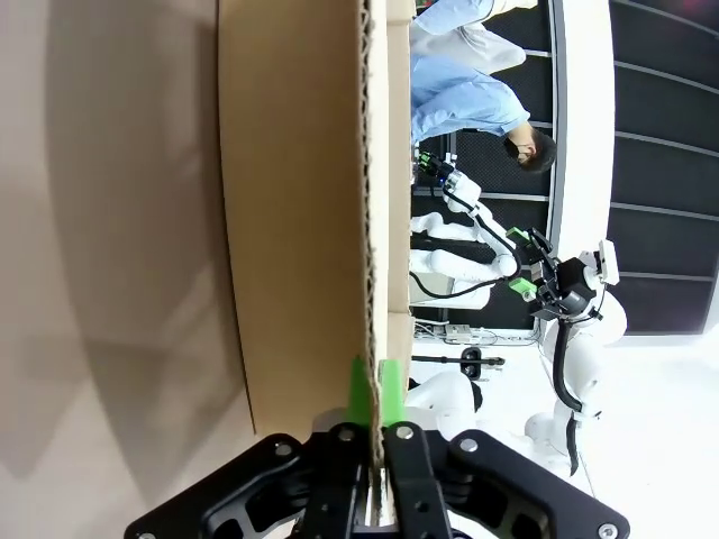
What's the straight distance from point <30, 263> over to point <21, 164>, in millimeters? Roughly 31mm in a straight line.
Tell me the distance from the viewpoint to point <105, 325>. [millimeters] Point <105, 325> sits about 134mm away.
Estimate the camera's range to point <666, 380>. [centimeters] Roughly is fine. It's roughly 394cm from the lens.
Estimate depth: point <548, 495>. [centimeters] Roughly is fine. Close to 8cm.
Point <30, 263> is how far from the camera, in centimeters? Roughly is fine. Maybe 10cm.
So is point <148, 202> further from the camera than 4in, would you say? yep
